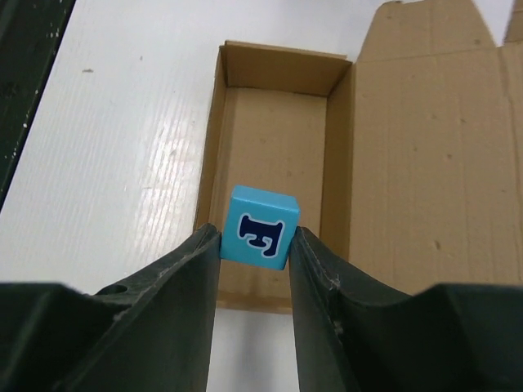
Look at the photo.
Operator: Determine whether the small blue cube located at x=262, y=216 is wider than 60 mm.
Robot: No
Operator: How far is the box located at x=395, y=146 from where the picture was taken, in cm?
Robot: Approx. 20.2 cm
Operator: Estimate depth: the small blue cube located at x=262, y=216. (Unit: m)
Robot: Approx. 0.128 m
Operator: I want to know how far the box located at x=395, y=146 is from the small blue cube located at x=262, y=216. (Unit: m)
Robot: Approx. 0.120 m
